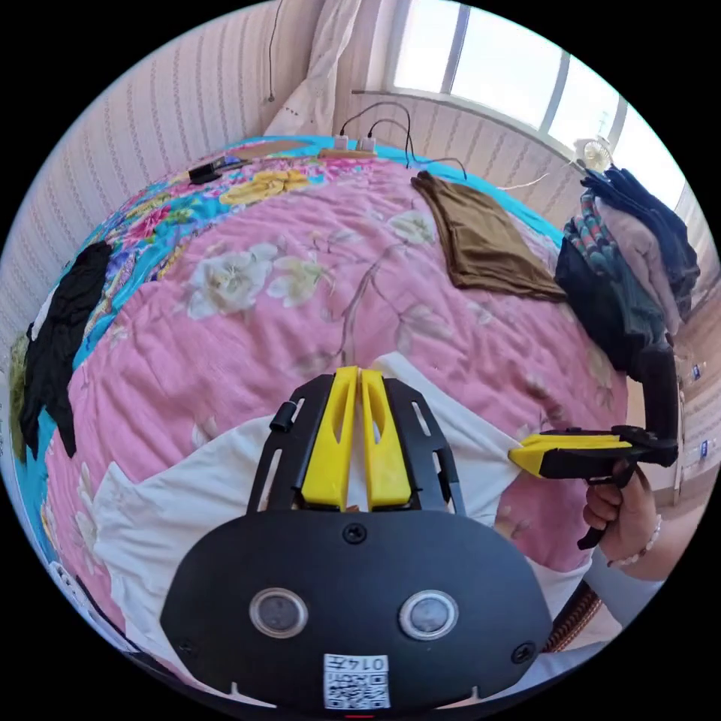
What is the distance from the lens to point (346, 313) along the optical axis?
9.25 inches

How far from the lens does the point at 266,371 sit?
0.657 ft

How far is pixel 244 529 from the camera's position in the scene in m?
0.043

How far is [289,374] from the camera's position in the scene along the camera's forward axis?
204mm

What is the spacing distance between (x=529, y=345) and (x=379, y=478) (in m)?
0.312

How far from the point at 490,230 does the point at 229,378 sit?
52.8cm

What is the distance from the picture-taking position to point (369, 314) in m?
0.238

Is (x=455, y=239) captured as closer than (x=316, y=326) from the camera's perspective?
No

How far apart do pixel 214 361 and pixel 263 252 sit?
0.171 meters

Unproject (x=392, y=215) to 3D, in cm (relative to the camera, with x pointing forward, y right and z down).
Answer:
(33.7, 5.5, -28.9)

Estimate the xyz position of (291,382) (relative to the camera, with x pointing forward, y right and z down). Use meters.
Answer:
(0.202, -0.071, 0.014)

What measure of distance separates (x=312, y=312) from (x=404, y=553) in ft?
0.750

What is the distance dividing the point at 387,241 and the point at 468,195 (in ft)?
1.202

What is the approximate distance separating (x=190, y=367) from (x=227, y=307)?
0.083 metres

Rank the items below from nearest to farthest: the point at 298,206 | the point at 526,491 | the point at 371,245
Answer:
the point at 526,491 → the point at 371,245 → the point at 298,206

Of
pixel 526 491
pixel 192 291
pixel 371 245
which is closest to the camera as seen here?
pixel 526 491

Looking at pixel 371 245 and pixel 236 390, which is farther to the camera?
pixel 371 245

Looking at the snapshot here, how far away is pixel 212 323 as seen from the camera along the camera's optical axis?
20.7 centimetres

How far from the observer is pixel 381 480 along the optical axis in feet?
0.215

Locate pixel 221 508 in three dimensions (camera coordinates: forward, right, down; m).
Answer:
(0.148, -0.136, 0.134)

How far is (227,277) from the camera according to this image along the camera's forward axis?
0.231m

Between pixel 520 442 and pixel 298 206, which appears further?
pixel 298 206

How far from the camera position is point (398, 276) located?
26.3 centimetres
